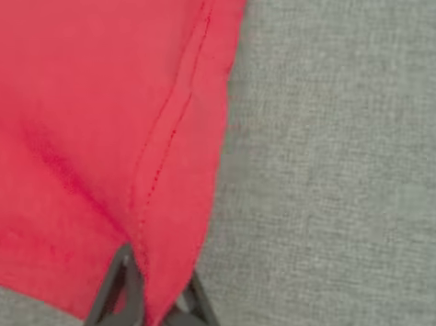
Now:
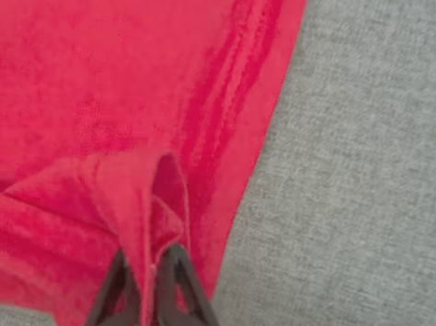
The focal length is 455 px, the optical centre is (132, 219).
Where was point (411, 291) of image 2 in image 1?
[378, 170]
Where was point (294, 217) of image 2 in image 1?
[274, 127]
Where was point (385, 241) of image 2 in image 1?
[349, 136]
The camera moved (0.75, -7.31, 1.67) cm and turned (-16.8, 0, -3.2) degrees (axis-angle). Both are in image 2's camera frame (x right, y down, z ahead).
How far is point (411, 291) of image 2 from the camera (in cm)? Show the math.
In image 1: (378, 170)
Lens distortion: small
Without the rotation = (378, 170) rotated by (16.8, 0, 3.2) degrees = (403, 42)
Disparity in y = 42 - 291 = -249 px
Pixels from centre = 42 - 219 = -177 px
Depth = (focal length · move down - pixels from centre · move ahead) / disparity = (455 · (-7.31) - (-177) · 1.67) / (-249) = (-3326.05 - (-295.59)) / (-249) = -3030.46 / (-249) = 12.2 cm
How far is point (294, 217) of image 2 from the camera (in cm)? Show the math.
In image 1: (274, 127)
Lens distortion: small
Without the rotation = (274, 127) rotated by (16.8, 0, 3.2) degrees = (299, -16)
Disparity in y = -16 - 217 = -233 px
Pixels from centre = -16 - 219 = -235 px
Depth = (focal length · move down - pixels from centre · move ahead) / disparity = (455 · (-7.31) - (-235) · 1.67) / (-233) = (-3326.05 - (-392.45)) / (-233) = -2933.6 / (-233) = 12.6 cm
